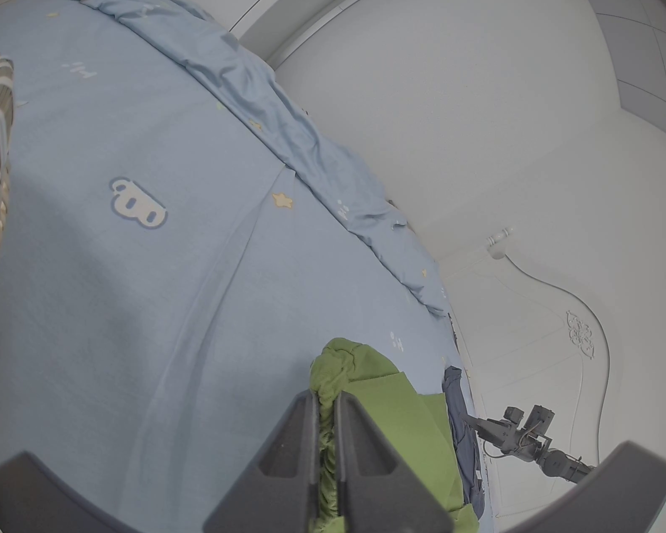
<question>In this picture, how far from the camera is point (433, 241)?</question>
<answer>From the lens, point (433, 241) is about 1561 millimetres away.</answer>
<question>point (208, 264) further from lens than point (333, 245)</question>
<answer>No.</answer>
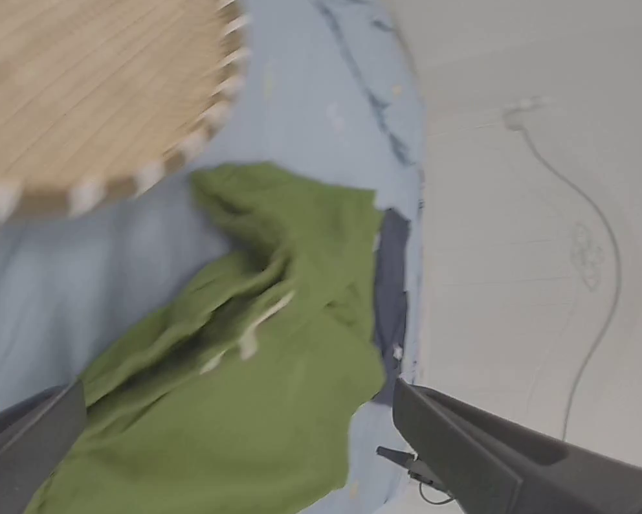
<question>In this picture, how far from the camera is point (369, 358)?</question>
<answer>From the lens, point (369, 358) is about 514 millimetres away.</answer>
<question>point (283, 2) further from lens than point (410, 120)</question>
<answer>No.</answer>
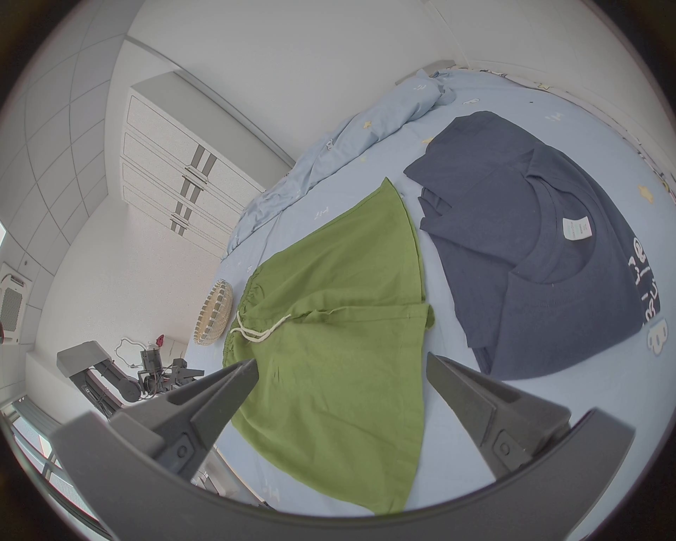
<question>In this picture, how far from the camera is point (195, 166)?</question>
<answer>From the lens, point (195, 166) is about 1120 millimetres away.</answer>
<question>point (172, 269) further from lens than point (402, 285)</question>
<answer>Yes.</answer>
